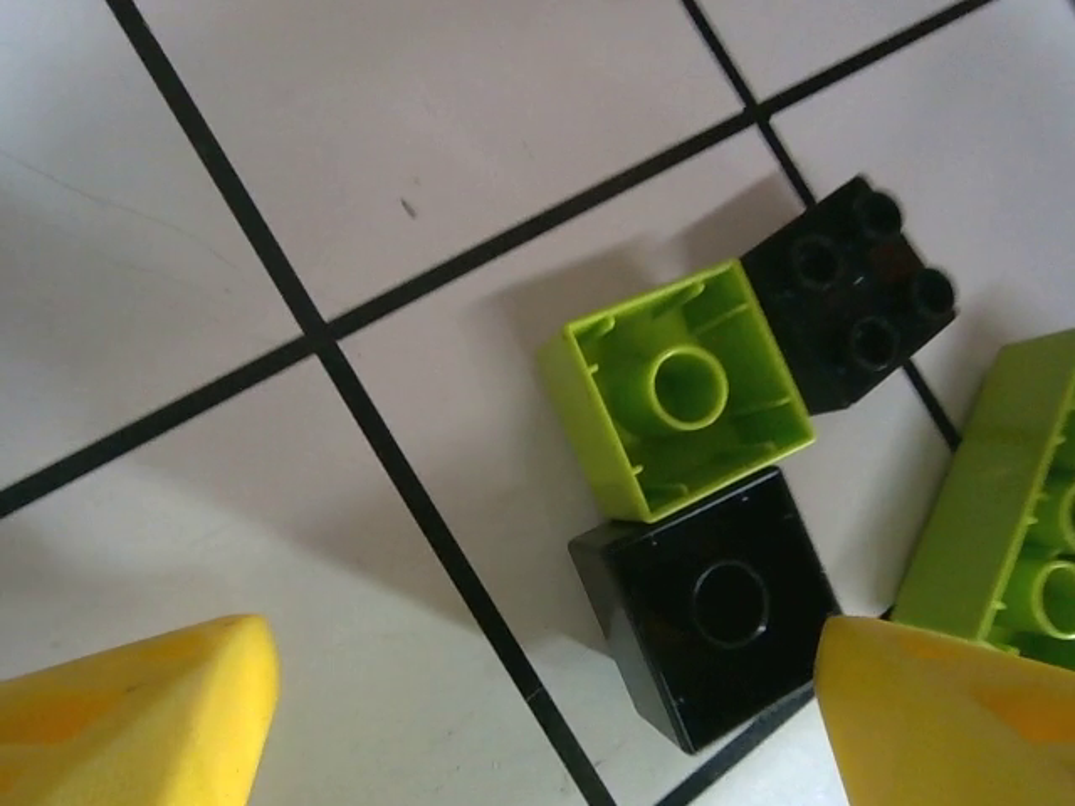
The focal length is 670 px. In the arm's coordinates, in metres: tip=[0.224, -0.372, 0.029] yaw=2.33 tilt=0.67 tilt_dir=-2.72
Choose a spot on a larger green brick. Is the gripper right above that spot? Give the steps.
Larger green brick: pixel (1017, 521)
Going straight down, the gripper lands at: (513, 627)
Gap right in the image ~ 0.082 m
Gap up in the image ~ 0.018 m
Image right, in the arm's axes = (cos(yaw), sin(yaw)) = (cos(2.33), sin(2.33)) = (-0.688, 0.725)
Image up, in the arm's axes = (-sin(yaw), cos(yaw)) = (-0.725, -0.688)
Move = gap right * image right + gap up * image up = 0.082 * (-0.688, 0.725) + 0.018 * (-0.725, -0.688) = (-0.069, 0.047) m
Target = tip + move = (0.224, -0.372) + (-0.069, 0.047) = (0.155, -0.325) m
Distance to move = sqrt((-0.069)**2 + 0.047**2) = 0.083 m
Lined up (within 0.02 m)? 0.083 >= 0.02, so no
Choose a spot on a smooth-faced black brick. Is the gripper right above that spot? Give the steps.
Smooth-faced black brick: pixel (714, 605)
Going straight down, the gripper lands at: (513, 627)
Gap right in the image ~ 0.027 m
Gap up in the image ~ 0.005 m
Image right, in the arm's axes = (cos(yaw), sin(yaw)) = (cos(2.33), sin(2.33)) = (-0.688, 0.725)
Image up, in the arm's axes = (-sin(yaw), cos(yaw)) = (-0.725, -0.688)
Move = gap right * image right + gap up * image up = 0.027 * (-0.688, 0.725) + 0.005 * (-0.725, -0.688) = (-0.022, 0.016) m
Target = tip + move = (0.224, -0.372) + (-0.022, 0.016) = (0.202, -0.356) m
Distance to move = sqrt((-0.022)**2 + 0.016**2) = 0.027 m
Lined up (within 0.02 m)? 0.027 >= 0.02, so no
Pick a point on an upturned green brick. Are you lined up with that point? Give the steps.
Upturned green brick: pixel (686, 395)
Going straight down, the gripper lands at: (513, 627)
Gap right in the image ~ 0.027 m
Gap up in the image ~ 0.039 m
Image right, in the arm's axes = (cos(yaw), sin(yaw)) = (cos(2.33), sin(2.33)) = (-0.688, 0.725)
Image up, in the arm's axes = (-sin(yaw), cos(yaw)) = (-0.725, -0.688)
Move = gap right * image right + gap up * image up = 0.027 * (-0.688, 0.725) + 0.039 * (-0.725, -0.688) = (-0.047, -0.007) m
Target = tip + move = (0.224, -0.372) + (-0.047, -0.007) = (0.177, -0.379) m
Distance to move = sqrt((-0.047)**2 + (-0.007)**2) = 0.048 m
Lined up (within 0.02 m)? 0.048 >= 0.02, so no
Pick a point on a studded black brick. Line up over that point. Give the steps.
Studded black brick: pixel (849, 294)
Going straight down, the gripper lands at: (513, 627)
Gap right in the image ~ 0.054 m
Gap up in the image ~ 0.057 m
Image right, in the arm's axes = (cos(yaw), sin(yaw)) = (cos(2.33), sin(2.33)) = (-0.688, 0.725)
Image up, in the arm's axes = (-sin(yaw), cos(yaw)) = (-0.725, -0.688)
Move = gap right * image right + gap up * image up = 0.054 * (-0.688, 0.725) + 0.057 * (-0.725, -0.688) = (-0.078, 0.000) m
Target = tip + move = (0.224, -0.372) + (-0.078, 0.000) = (0.146, -0.372) m
Distance to move = sqrt((-0.078)**2 + 0.000**2) = 0.078 m
Lined up before moving (within 0.02 m)? 0.078 >= 0.02, so no
